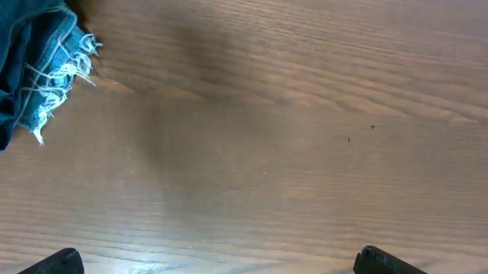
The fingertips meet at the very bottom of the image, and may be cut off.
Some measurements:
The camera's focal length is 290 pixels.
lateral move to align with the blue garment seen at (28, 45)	Left 166 mm
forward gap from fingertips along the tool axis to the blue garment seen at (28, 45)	195 mm
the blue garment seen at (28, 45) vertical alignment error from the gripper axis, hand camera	Up 52 mm
